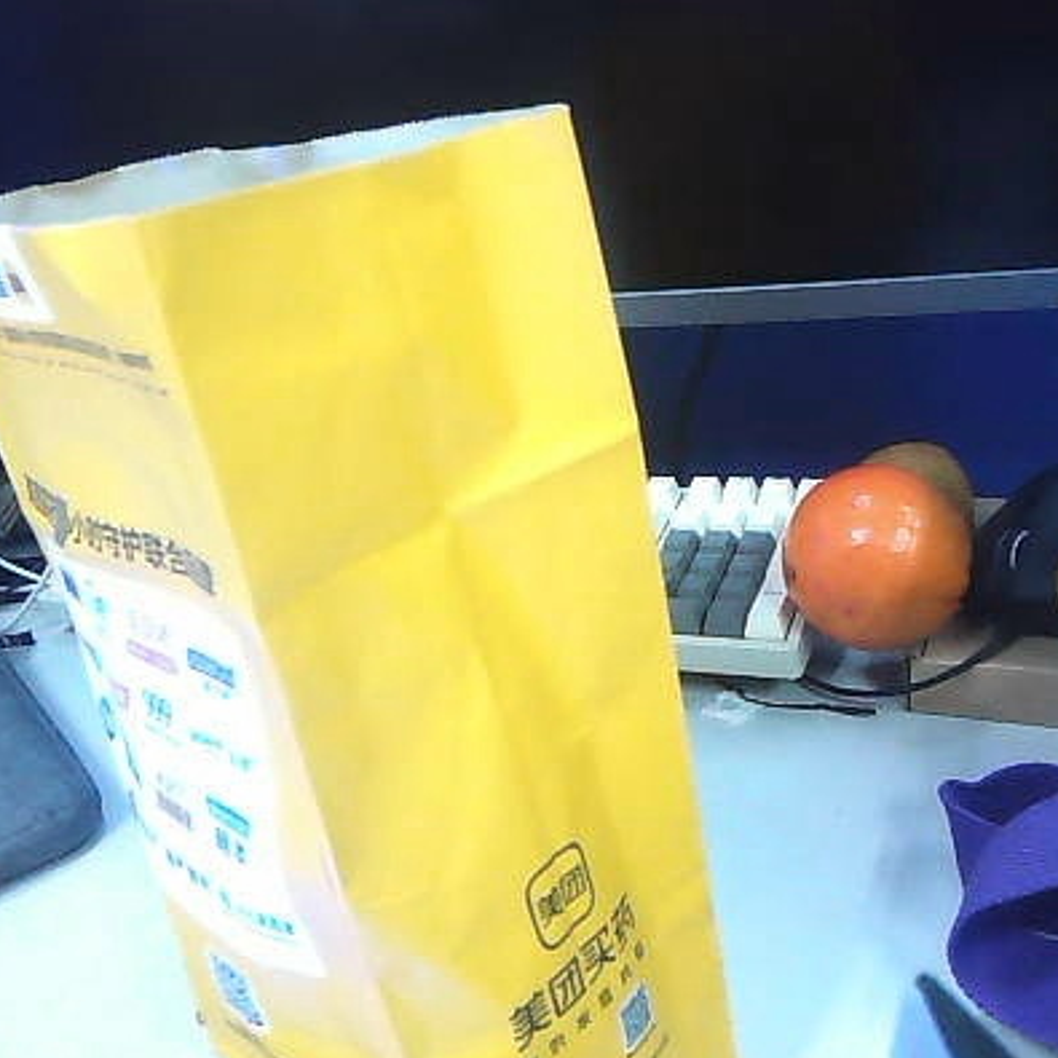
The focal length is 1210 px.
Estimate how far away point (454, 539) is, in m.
0.24
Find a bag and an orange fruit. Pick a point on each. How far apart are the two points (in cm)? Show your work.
Bag: pixel (306, 395), depth ≈ 21.2 cm
Orange fruit: pixel (879, 542), depth ≈ 49.9 cm
Difference across the image ≈ 18.1 cm
Depth difference = 49.9 - 21.2 = 28.7 cm
Total distance = √(difference across the image² + depth difference²) = √(18.1² + 28.7²) = 33.9 cm
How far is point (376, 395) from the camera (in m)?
0.22
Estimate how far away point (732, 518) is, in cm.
61.5
